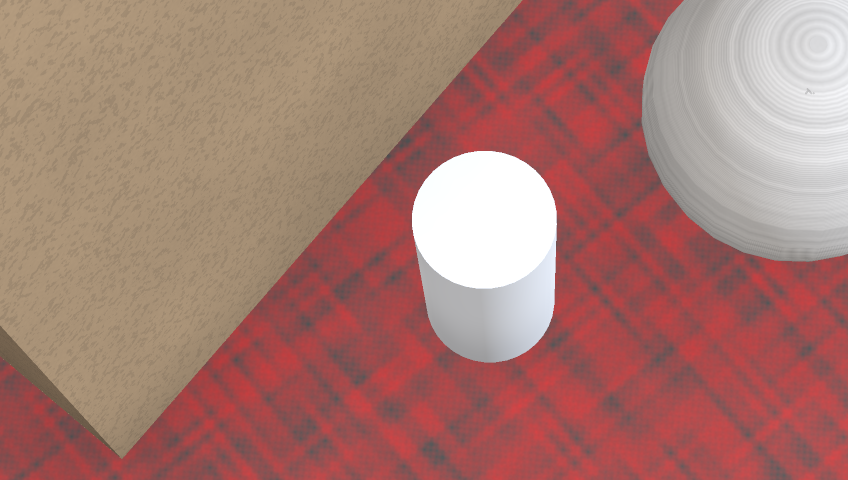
How far is point [286, 97] from me, looking through this camera? Roughly is fine.
445 mm
Along the camera's depth axis, how much farther is point [32, 392] than point [117, 304]? Roughly is fine.
78 mm
How far is point [510, 104] from me, looking through this camera? Roughly is fine.
535 mm
